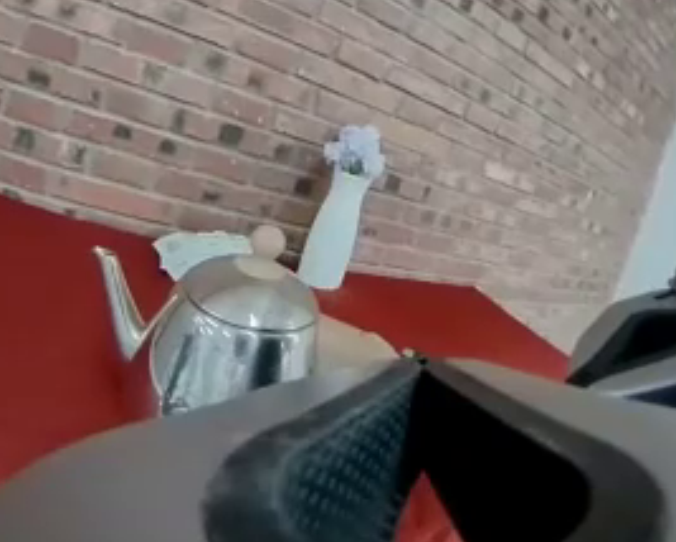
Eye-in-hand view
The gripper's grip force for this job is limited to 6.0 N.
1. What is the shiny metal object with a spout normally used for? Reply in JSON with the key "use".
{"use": "heating and pouring water or tea"}
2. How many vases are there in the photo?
There is one vase.
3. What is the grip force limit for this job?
The grip force limit is 6.0 N.
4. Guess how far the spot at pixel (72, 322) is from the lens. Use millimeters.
456 mm
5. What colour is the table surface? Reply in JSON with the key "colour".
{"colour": "red"}
